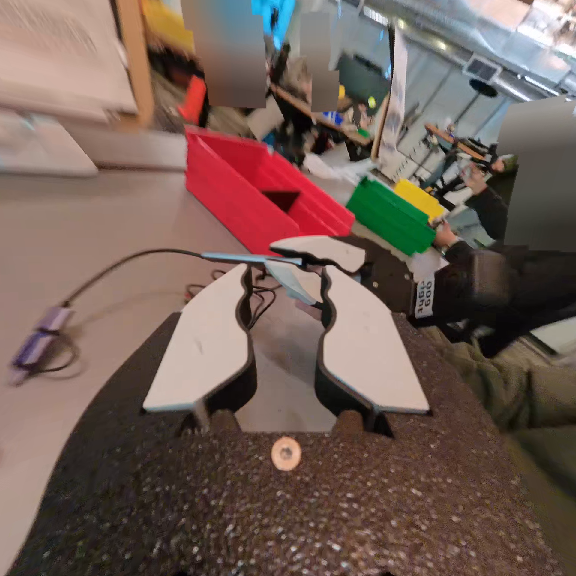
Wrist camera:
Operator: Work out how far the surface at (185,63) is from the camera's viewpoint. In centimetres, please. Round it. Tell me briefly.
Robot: Approximately 155 cm.
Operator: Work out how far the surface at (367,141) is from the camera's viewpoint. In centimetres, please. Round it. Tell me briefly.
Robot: Approximately 378 cm.
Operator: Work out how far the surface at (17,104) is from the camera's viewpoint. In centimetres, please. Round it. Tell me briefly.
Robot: Approximately 25 cm.
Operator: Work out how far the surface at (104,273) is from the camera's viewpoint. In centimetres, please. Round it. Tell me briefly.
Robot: Approximately 26 cm.
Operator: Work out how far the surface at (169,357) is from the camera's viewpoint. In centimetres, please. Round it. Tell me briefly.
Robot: Approximately 7 cm.
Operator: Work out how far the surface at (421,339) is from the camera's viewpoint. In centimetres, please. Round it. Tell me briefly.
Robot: Approximately 8 cm.
